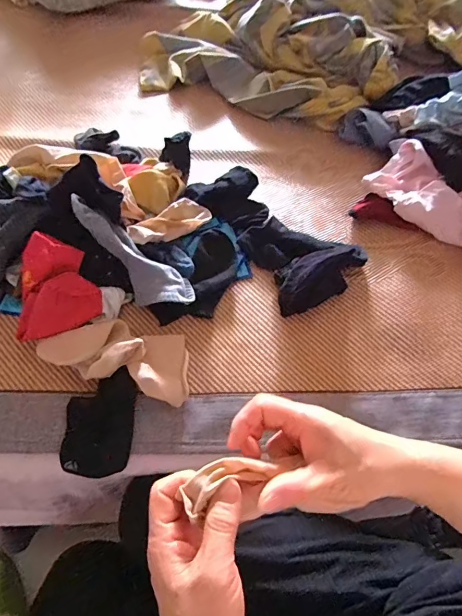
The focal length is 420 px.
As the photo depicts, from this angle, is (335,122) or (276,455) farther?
(335,122)

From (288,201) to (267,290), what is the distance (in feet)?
0.60

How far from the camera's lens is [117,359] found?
1.539 feet

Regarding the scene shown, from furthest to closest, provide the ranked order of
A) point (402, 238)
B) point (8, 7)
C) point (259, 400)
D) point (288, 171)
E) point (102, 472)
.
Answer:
point (8, 7) → point (288, 171) → point (402, 238) → point (102, 472) → point (259, 400)

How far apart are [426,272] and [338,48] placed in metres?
0.45

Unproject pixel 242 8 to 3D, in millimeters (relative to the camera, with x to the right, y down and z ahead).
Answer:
(24, -612, 850)

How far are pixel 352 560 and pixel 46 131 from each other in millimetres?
784

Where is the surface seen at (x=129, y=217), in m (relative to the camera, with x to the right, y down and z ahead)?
(-0.141, -0.126, 0.577)

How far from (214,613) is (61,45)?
105.2 centimetres

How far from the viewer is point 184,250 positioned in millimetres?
583

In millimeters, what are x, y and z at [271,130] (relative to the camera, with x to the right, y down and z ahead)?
(74, -324, 756)

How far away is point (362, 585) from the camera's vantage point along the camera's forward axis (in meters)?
0.40

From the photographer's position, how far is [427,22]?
33.38 inches

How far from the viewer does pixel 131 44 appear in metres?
0.91

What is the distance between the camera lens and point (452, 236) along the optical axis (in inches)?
24.19

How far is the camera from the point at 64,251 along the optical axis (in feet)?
1.68

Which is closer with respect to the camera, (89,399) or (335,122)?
(89,399)

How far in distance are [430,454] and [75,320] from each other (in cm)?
41.3

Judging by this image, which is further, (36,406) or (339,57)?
(339,57)

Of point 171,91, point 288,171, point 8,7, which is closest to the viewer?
point 288,171

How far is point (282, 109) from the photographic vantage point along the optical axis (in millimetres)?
759

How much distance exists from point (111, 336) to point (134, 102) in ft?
1.64

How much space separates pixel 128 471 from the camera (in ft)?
1.61
